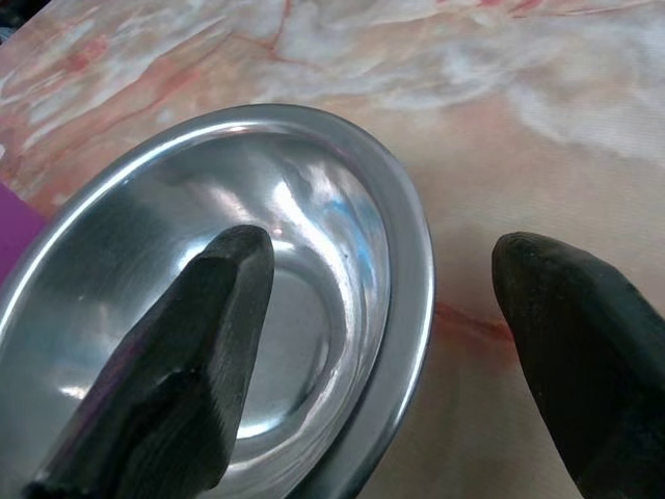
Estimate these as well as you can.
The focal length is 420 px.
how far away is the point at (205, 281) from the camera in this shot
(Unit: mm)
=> Maybe 70 mm.
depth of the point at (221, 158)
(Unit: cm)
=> Somewhere near 13.6 cm.
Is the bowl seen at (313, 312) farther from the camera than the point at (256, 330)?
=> Yes.
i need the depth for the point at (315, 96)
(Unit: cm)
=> I'd estimate 20.9 cm.
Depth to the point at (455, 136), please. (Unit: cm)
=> I'd estimate 16.0 cm.
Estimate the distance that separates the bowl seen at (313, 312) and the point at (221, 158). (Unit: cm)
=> Around 5.8 cm, point to point.
